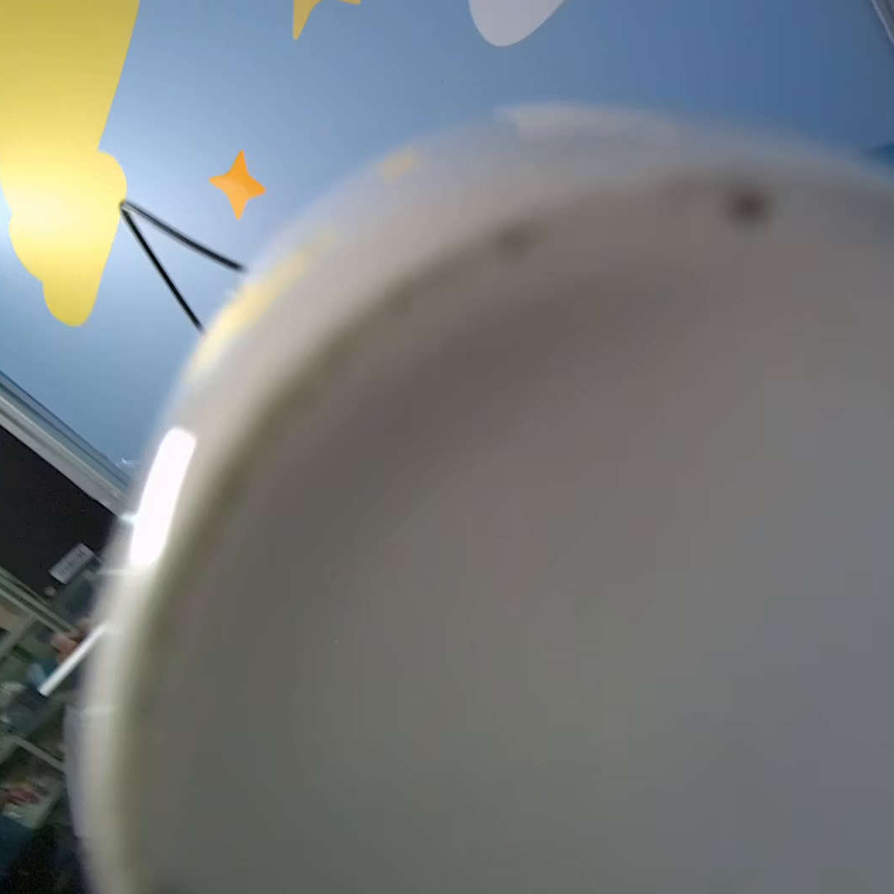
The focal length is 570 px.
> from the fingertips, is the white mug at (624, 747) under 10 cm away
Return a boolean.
True
